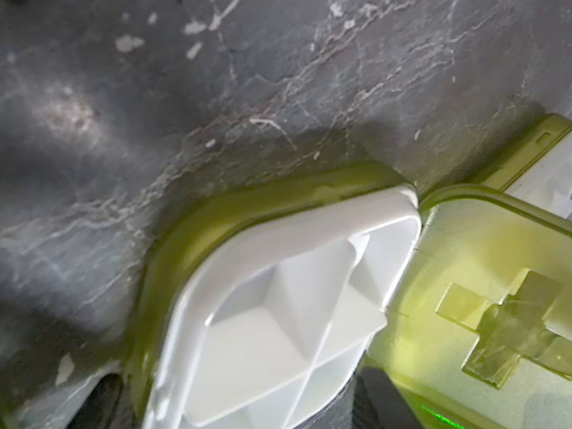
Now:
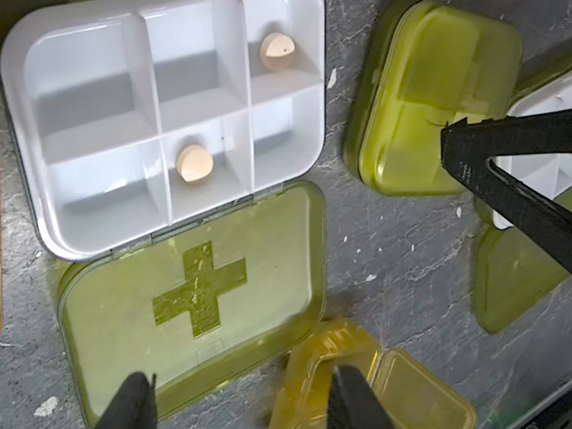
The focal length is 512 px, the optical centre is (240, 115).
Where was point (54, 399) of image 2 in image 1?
out of view
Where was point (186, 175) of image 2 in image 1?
out of view
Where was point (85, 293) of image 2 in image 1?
out of view
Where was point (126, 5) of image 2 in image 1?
out of view
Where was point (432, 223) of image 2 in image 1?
hidden
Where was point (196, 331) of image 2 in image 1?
out of view
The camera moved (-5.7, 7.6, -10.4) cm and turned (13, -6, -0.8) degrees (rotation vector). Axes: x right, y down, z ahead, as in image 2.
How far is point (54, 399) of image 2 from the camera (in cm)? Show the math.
In image 1: out of view, so can't triangulate
Depth by eye ≈ 17.0 cm
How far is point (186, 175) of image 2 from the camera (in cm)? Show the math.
In image 1: out of view, so can't triangulate
Depth by eye ≈ 15.8 cm
